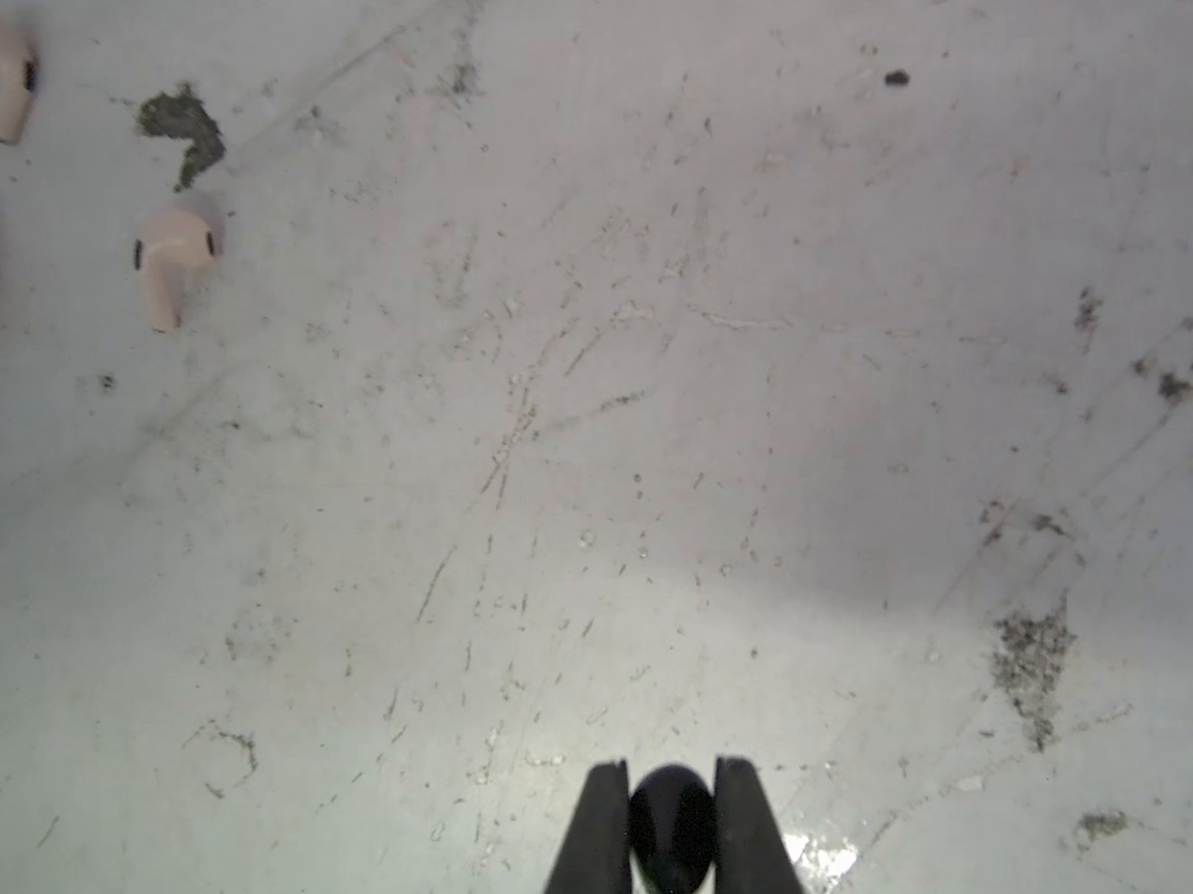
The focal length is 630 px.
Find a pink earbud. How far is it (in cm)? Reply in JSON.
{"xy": [178, 237], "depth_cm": 17.0}
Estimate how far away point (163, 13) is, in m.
0.182
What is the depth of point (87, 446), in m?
0.191
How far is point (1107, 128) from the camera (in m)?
0.130
